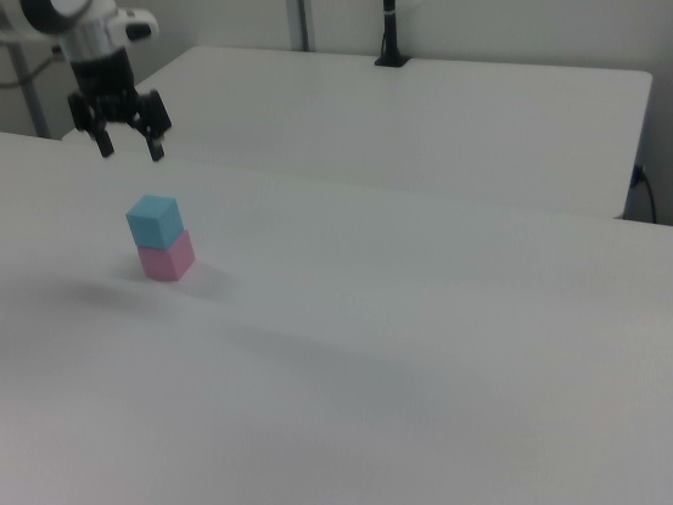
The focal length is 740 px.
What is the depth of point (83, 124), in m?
1.069
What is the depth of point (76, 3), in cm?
86.4
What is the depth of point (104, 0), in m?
0.936
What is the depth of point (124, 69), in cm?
98.9
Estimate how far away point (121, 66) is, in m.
0.983
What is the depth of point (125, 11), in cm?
98.1
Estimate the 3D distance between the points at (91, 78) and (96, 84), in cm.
1.0
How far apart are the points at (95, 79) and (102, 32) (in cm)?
6.6
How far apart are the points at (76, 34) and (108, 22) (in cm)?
4.4
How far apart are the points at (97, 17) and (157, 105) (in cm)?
13.9
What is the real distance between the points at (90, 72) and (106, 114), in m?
0.084
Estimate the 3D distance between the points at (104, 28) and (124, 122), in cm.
13.6
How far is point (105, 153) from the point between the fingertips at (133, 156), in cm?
4.5
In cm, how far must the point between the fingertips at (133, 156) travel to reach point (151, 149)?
5.4
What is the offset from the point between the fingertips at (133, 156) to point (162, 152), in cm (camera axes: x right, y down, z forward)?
4.8, -0.3, -3.1
